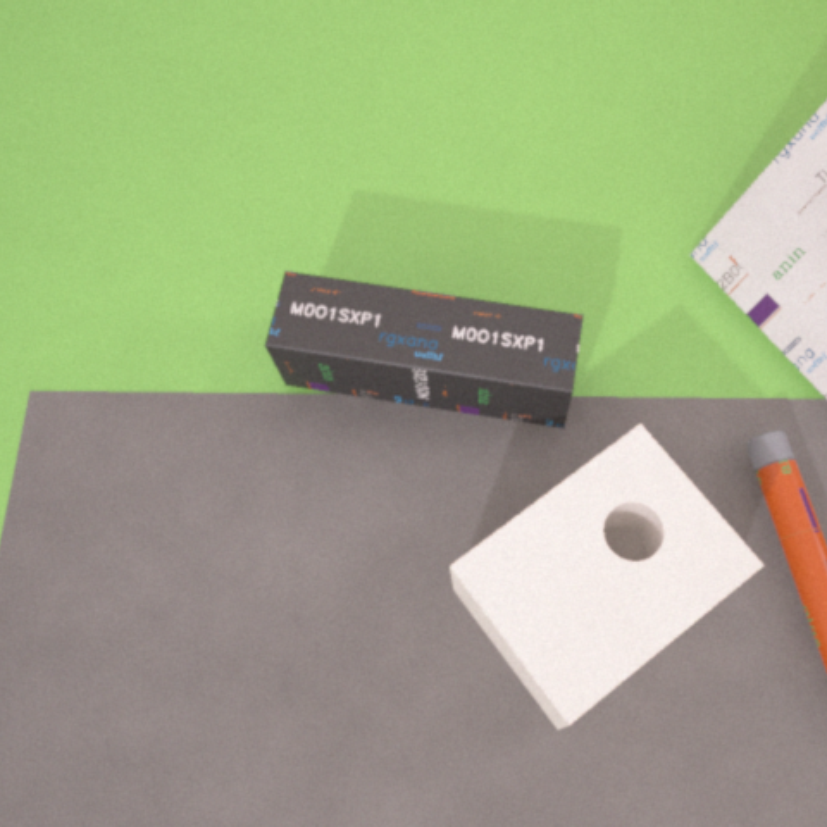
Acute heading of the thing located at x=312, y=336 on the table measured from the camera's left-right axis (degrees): 11°
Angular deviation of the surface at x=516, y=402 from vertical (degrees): 0°
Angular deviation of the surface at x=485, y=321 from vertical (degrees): 90°
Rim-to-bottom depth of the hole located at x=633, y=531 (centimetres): 4.0 cm
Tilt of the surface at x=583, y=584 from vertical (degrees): 90°
